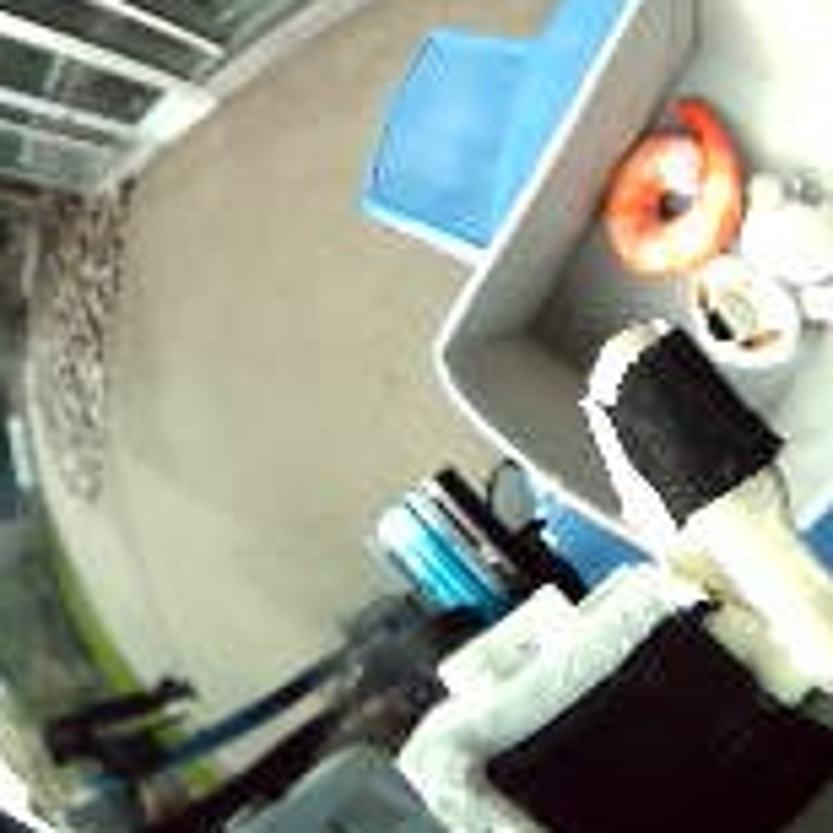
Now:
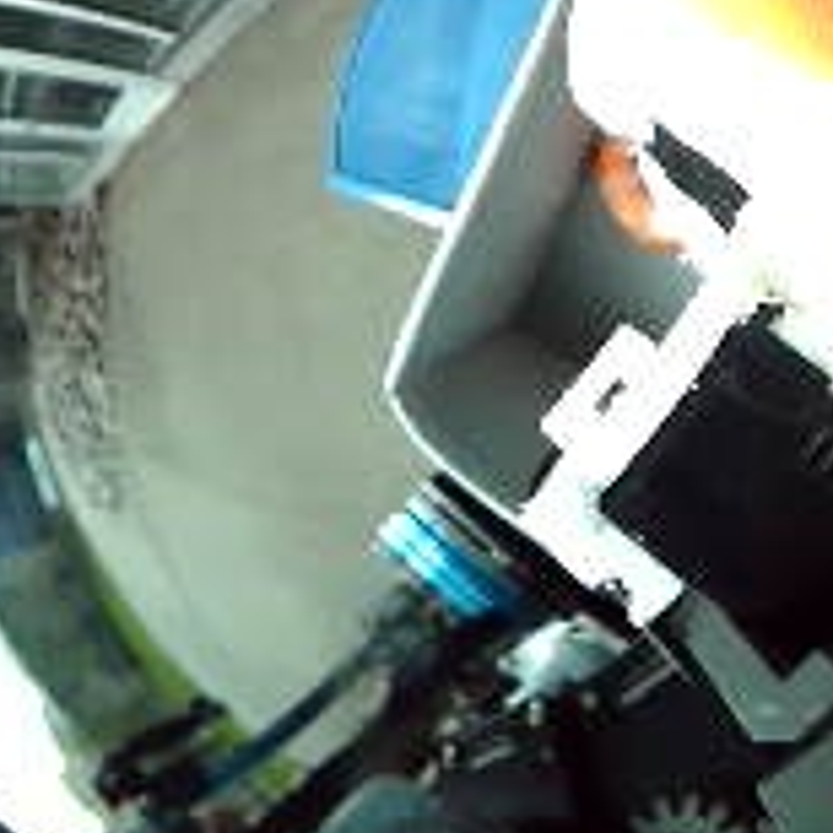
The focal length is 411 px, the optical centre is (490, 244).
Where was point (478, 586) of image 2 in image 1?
[461, 581]
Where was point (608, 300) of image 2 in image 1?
[608, 317]
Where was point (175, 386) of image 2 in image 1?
[174, 386]
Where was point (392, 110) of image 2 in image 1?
[431, 149]
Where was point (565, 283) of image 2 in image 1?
[571, 304]
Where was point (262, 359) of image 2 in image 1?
[267, 370]
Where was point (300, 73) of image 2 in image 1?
[340, 103]
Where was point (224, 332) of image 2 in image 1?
[232, 339]
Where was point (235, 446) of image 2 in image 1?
[226, 452]
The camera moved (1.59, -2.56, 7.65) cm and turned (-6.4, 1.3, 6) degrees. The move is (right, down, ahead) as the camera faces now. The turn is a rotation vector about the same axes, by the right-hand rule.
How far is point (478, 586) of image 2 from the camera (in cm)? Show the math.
Match in image 1: (461, 581)
Lens distortion: too large to triangulate
Depth by eye ~ 40.1 cm
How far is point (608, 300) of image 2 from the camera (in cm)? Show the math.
Match in image 1: (608, 317)
Lens distortion: small
Corrected for the turn = (608, 317) rotated by (6.4, -1.3, -6) degrees = (601, 258)
Disparity in y = 258 - 300 = -42 px
Pixels from centre = 258 - 244 = 14 px
Depth = (focal length * move down - pixels from centre * move ahead) / disparity = (411 * (-2.56) - 14 * 7.65) / (-42) = (-1052.16 - 107.1) / (-42) = -1159.26 / (-42) = 27.6 cm
